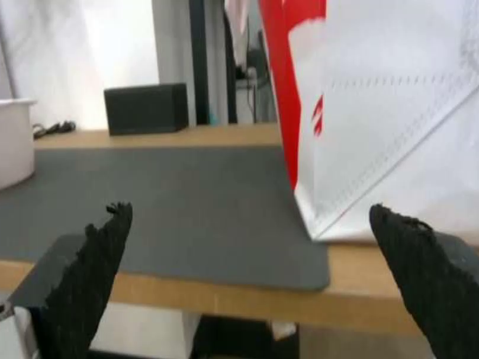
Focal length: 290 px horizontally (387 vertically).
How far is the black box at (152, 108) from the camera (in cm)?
79.8
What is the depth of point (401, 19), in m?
0.196
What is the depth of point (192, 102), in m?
1.120
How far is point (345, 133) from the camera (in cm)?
22.3
